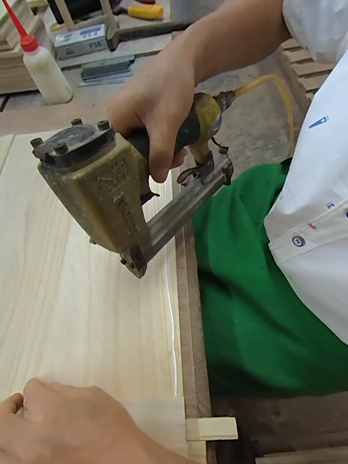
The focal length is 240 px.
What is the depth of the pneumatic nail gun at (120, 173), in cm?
25.1
